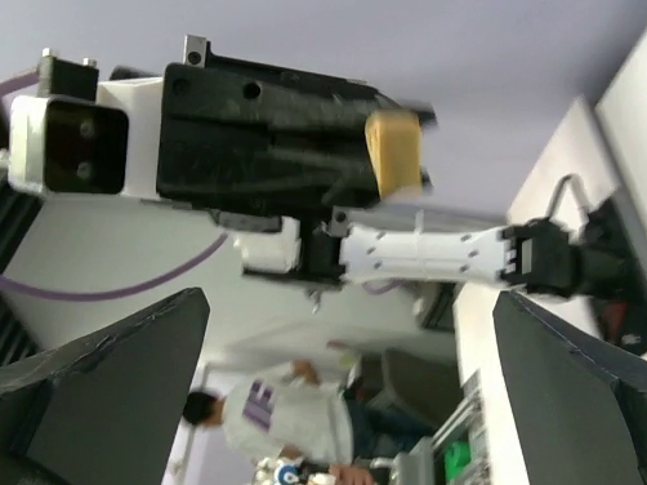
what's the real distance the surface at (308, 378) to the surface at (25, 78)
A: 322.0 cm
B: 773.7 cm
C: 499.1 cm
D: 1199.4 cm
A: 322.0 cm

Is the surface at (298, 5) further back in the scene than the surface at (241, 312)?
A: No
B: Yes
A: No

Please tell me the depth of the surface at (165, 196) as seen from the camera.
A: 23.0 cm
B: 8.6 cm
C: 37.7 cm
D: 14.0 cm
A: 23.0 cm

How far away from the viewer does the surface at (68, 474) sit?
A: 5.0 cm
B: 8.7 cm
B: 8.7 cm

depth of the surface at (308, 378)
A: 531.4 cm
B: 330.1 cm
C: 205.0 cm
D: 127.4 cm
B: 330.1 cm

